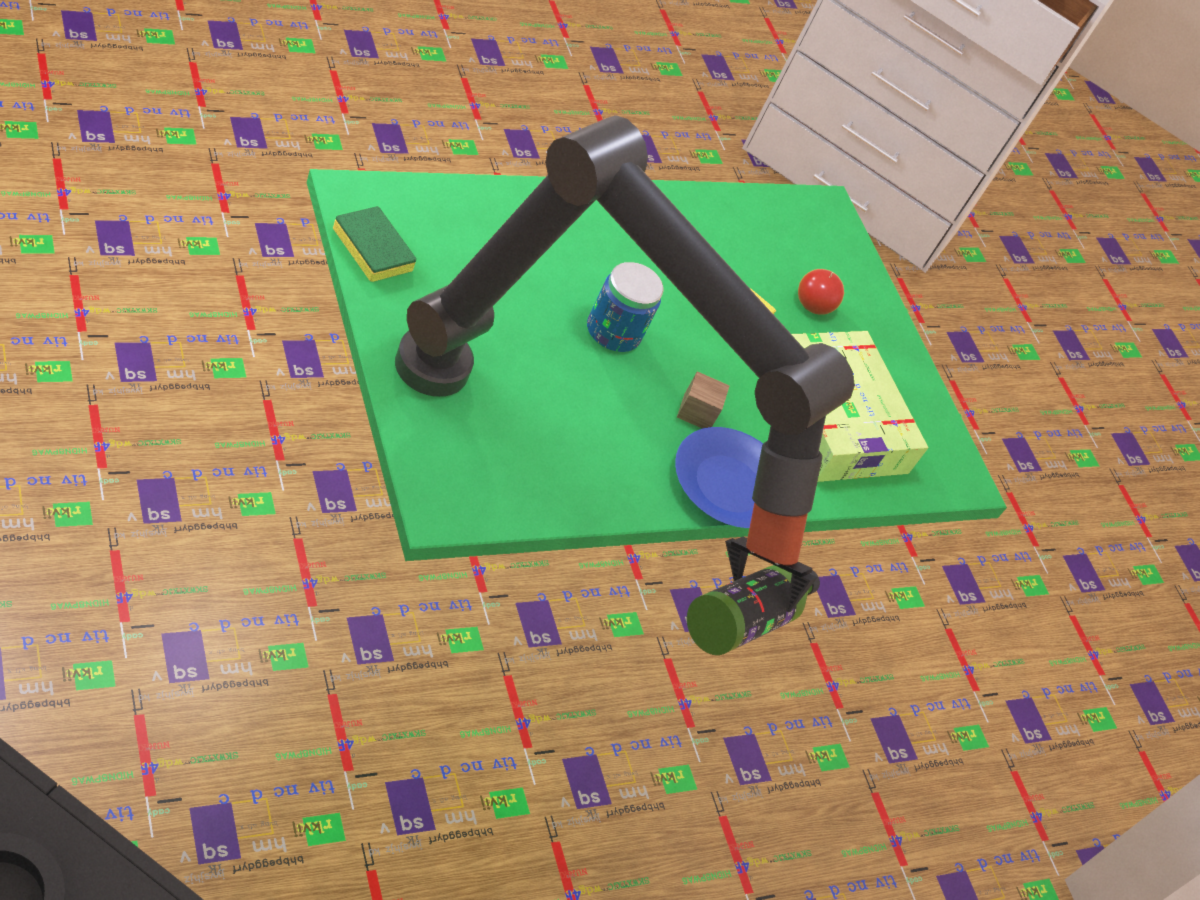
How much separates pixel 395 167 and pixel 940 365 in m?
1.323

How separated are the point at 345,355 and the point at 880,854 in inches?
54.63

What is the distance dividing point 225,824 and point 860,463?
1.151 meters

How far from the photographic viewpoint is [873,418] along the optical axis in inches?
87.32

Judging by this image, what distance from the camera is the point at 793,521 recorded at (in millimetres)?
1782

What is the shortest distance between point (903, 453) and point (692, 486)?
12.32 inches

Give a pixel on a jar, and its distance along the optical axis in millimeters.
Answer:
[625, 307], 2159 millimeters

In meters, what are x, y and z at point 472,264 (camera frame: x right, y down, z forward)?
(-0.150, -0.219, 1.917)

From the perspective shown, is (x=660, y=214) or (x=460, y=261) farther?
(x=460, y=261)

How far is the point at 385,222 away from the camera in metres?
2.203

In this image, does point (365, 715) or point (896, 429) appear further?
point (365, 715)

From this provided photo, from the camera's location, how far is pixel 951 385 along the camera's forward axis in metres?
3.736

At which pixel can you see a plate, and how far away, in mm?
[720,472], 2146 mm

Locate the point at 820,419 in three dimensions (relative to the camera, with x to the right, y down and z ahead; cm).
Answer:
(23.7, -3.3, 174.6)

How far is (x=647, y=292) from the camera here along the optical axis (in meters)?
2.165

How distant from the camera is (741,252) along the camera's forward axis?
244.0cm

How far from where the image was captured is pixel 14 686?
2.574 meters

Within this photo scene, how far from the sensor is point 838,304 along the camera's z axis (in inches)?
93.72
